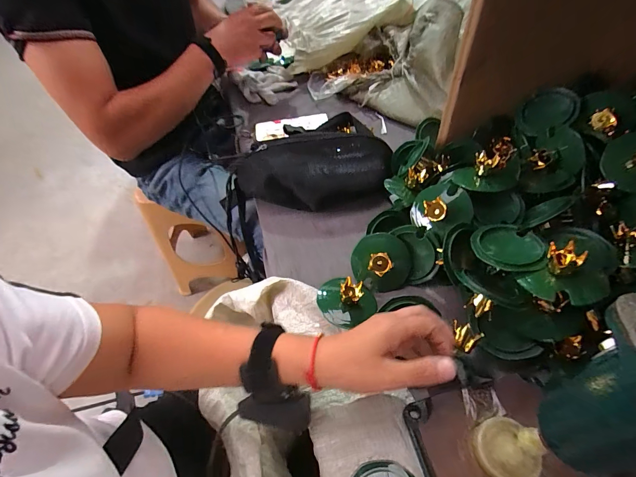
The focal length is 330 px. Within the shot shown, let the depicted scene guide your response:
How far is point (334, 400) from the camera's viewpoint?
34.8 cm

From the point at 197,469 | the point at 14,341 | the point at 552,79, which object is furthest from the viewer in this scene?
the point at 552,79

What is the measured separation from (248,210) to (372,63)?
547 mm

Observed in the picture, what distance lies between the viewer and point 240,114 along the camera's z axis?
0.793m

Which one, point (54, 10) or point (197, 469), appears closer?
point (197, 469)

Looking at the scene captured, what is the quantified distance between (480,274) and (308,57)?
72.1 cm

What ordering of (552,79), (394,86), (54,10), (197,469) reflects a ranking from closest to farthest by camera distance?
(197,469) < (552,79) < (54,10) < (394,86)

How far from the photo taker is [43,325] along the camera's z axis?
0.743 ft

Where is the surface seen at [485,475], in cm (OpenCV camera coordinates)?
(14.2, 20.0, 27.4)

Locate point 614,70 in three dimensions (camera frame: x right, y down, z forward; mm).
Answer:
(427, -242, 468)

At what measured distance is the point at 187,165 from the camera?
79.0 centimetres

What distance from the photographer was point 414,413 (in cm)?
33.5

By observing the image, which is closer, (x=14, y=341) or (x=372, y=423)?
(x=14, y=341)

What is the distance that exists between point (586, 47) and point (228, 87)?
763 mm

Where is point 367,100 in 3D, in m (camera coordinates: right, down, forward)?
(0.113, -0.317, 0.747)

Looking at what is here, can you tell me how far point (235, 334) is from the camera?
1.043 ft

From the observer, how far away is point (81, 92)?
0.529m

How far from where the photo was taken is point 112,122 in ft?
1.835

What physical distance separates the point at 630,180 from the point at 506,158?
155 millimetres

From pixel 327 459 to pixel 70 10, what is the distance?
77.0cm

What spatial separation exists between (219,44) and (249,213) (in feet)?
1.133

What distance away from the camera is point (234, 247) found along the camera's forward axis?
0.779 m

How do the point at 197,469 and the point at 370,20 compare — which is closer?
the point at 197,469
